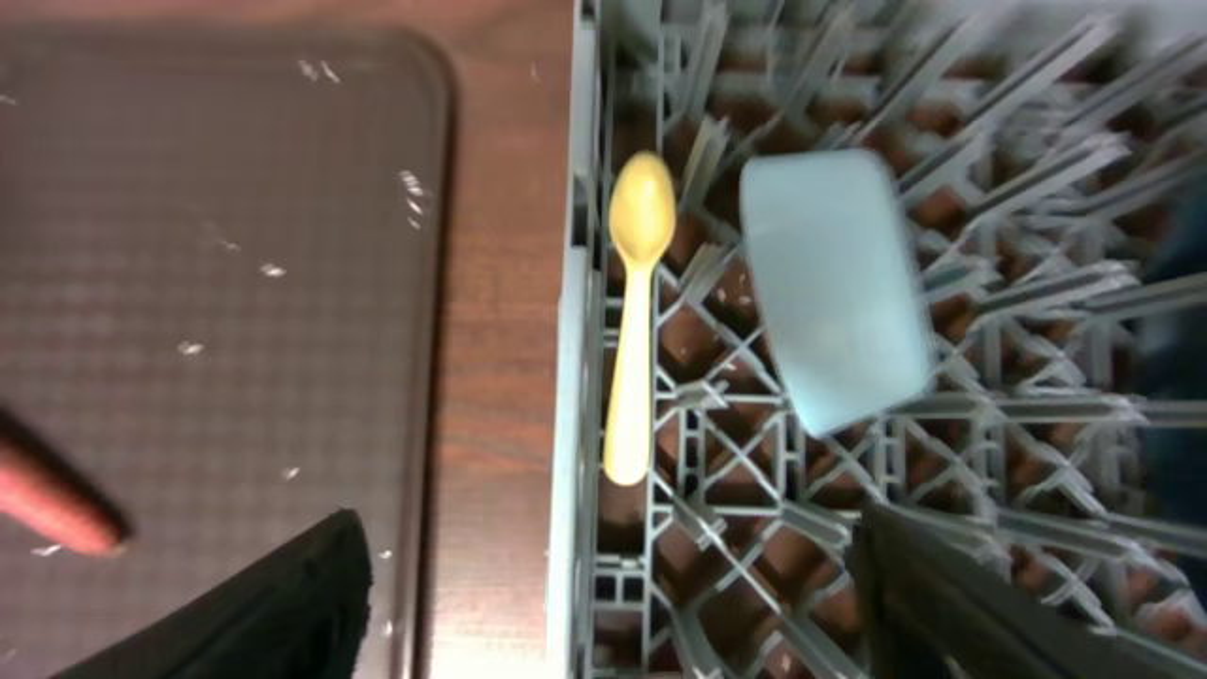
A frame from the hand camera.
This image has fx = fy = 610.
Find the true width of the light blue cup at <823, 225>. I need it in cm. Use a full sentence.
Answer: In reality, the light blue cup at <823, 225> is 5.7 centimetres wide.
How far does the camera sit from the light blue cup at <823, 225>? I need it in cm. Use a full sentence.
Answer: The estimated depth of the light blue cup at <823, 225> from the camera is 21.3 centimetres.
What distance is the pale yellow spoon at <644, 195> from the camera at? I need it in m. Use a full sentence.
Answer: In camera coordinates, the pale yellow spoon at <644, 195> has a depth of 0.298 metres.
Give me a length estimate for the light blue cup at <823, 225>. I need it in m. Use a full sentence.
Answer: The overall length of the light blue cup at <823, 225> works out to 0.102 metres.
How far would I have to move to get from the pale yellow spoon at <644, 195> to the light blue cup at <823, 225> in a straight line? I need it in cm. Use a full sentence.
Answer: The straight-line distance between the pale yellow spoon at <644, 195> and the light blue cup at <823, 225> is 10.6 centimetres.
